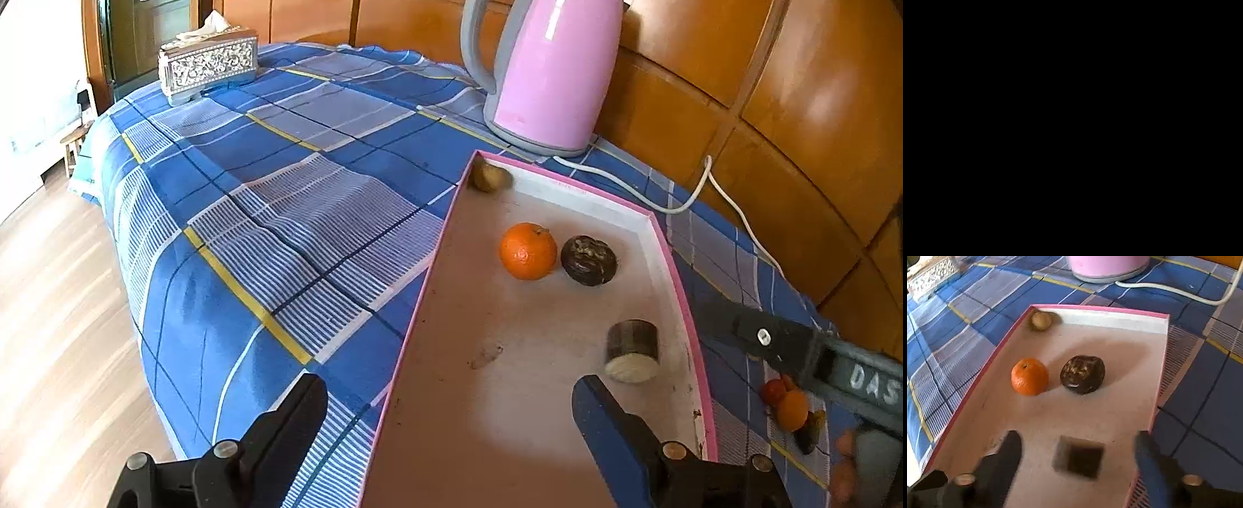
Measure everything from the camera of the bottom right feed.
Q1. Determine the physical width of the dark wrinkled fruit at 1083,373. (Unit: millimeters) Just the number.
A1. 45

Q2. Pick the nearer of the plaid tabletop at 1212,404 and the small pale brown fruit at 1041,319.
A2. plaid tabletop

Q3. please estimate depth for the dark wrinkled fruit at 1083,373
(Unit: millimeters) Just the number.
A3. 215

